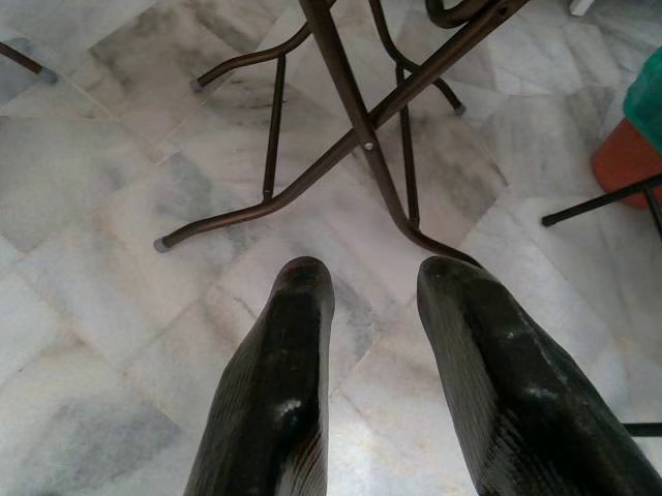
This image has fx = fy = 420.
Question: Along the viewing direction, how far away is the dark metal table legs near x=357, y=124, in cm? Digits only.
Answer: 51.1

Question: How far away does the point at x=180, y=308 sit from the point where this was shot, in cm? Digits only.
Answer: 74.0

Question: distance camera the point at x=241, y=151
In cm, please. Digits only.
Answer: 91.6

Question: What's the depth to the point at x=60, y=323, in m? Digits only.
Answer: 0.702

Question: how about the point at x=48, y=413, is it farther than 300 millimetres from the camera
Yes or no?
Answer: yes

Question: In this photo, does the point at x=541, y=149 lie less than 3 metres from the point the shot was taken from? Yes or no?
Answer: yes

